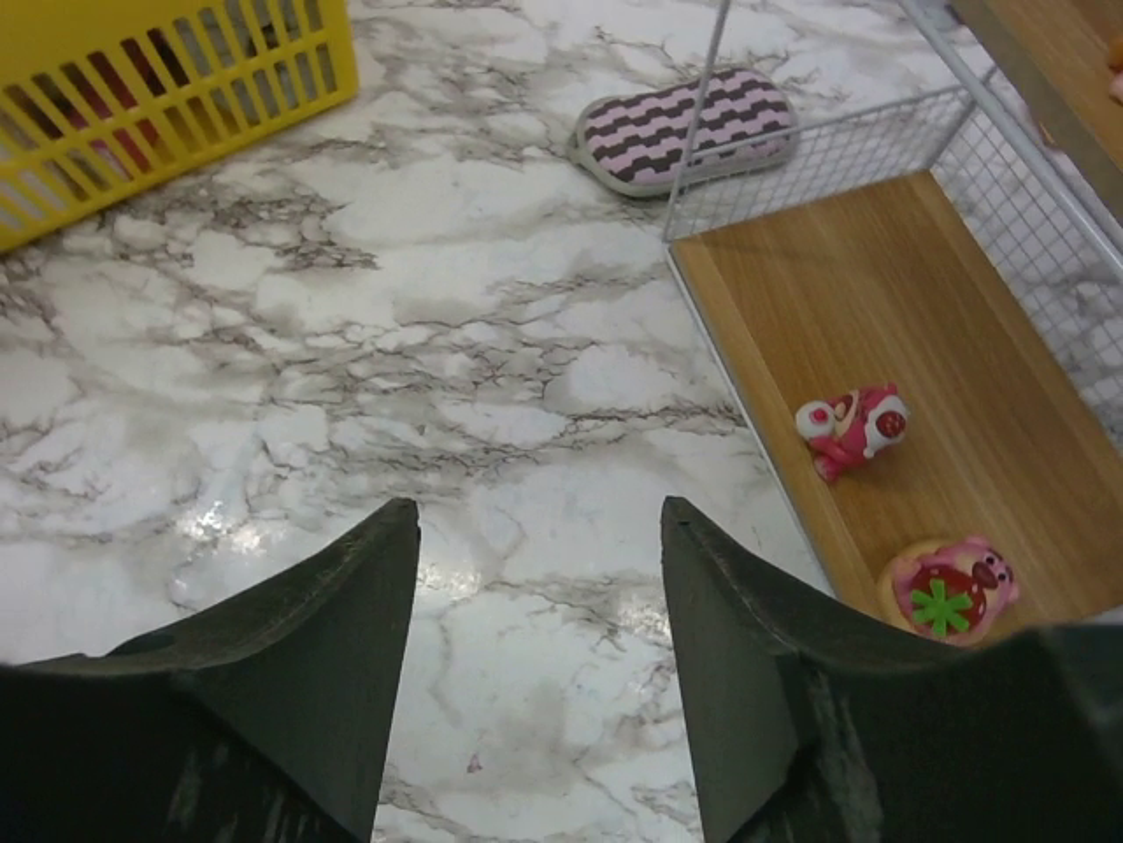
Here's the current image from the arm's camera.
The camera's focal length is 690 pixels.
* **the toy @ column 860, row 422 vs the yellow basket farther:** the yellow basket
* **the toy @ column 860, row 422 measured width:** 3.4 cm
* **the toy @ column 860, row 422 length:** 5.4 cm
